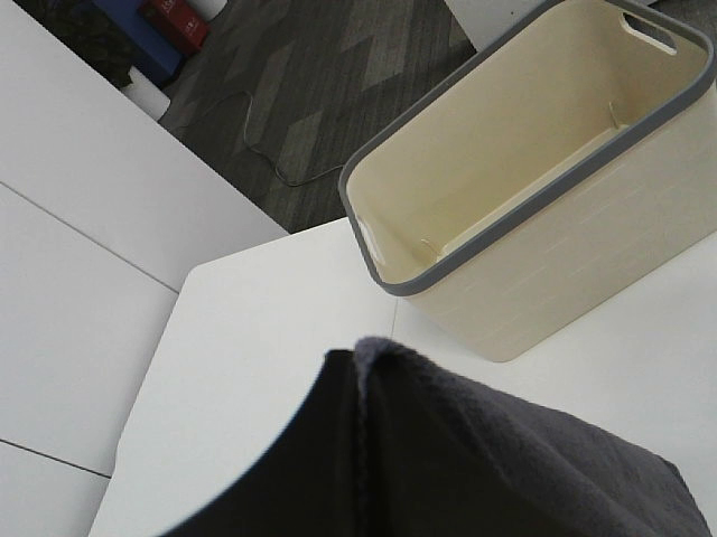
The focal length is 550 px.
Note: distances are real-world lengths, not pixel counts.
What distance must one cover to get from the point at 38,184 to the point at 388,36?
2.038 metres

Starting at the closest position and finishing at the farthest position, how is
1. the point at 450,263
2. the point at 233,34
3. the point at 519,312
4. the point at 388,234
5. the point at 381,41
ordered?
1. the point at 450,263
2. the point at 519,312
3. the point at 388,234
4. the point at 381,41
5. the point at 233,34

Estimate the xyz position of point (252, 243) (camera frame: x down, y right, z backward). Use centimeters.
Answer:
(-0.2, -28.0, -149.3)

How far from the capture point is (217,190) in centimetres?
144.7

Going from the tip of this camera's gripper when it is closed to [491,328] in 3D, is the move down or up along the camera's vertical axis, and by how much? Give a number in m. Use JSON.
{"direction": "down", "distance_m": 0.056}

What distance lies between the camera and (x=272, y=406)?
832mm

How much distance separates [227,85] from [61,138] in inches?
108.86

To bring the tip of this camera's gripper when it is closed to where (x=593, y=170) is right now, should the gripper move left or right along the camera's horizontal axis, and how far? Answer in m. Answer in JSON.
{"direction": "right", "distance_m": 0.200}

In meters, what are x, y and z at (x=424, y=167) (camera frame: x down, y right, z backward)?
(-0.097, 0.085, -0.694)

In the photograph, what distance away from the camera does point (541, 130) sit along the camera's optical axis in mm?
703

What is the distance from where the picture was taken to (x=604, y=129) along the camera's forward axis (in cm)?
72.6

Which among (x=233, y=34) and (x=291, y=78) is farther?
(x=233, y=34)

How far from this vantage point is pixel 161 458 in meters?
0.925

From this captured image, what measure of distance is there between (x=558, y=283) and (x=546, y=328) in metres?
0.069

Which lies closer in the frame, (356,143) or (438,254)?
(438,254)

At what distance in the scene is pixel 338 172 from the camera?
91.56 inches

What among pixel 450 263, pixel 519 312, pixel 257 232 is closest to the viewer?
pixel 450 263

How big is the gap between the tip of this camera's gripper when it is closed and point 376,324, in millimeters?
678

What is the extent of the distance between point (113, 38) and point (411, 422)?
13.722ft

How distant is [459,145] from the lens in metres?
0.688

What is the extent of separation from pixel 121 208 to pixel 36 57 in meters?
0.339

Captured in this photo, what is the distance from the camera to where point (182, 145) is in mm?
1382

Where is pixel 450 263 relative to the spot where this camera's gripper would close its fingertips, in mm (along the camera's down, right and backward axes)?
(-14, 85, -377)

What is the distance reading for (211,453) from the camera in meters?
0.859

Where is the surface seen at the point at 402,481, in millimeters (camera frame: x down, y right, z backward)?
(30, 6, -70)

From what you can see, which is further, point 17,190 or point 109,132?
point 109,132

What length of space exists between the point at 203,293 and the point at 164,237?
199 mm
